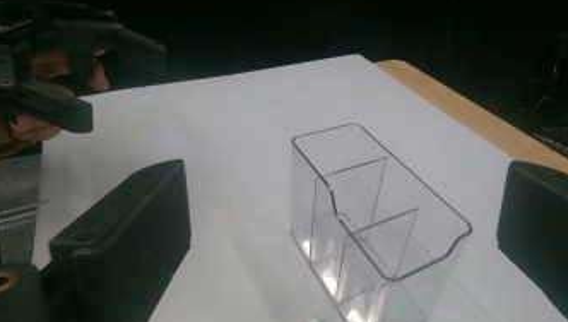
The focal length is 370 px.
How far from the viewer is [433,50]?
4.593 ft

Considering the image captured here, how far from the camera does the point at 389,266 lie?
0.913ft

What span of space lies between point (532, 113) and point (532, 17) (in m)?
0.559

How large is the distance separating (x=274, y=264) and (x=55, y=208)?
21.5cm

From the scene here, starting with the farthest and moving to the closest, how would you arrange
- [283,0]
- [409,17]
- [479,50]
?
1. [479,50]
2. [409,17]
3. [283,0]

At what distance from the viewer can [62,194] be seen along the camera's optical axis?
372 mm

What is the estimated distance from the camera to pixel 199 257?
1.039 feet

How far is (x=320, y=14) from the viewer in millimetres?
1080

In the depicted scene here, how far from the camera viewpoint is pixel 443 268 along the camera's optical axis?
220 mm

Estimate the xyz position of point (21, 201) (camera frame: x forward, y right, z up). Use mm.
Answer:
(1364, -930, -142)

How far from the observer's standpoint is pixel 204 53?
0.927 metres

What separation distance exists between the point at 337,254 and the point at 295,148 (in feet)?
0.262

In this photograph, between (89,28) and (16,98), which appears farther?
(89,28)

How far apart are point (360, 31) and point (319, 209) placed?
1.063 m

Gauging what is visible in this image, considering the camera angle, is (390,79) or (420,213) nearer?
(420,213)

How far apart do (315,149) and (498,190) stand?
0.235m

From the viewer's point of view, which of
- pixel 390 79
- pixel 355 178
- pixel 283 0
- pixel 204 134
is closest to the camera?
pixel 355 178

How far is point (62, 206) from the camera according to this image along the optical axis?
0.359 m

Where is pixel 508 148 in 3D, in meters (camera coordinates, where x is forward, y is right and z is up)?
(0.486, 0.305, 0.017)

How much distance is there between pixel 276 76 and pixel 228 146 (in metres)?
0.203

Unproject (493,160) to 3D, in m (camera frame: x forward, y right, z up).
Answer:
(0.436, 0.254, 0.001)

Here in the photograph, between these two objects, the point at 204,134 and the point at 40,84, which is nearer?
the point at 40,84

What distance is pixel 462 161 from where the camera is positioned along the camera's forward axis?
43.1 centimetres
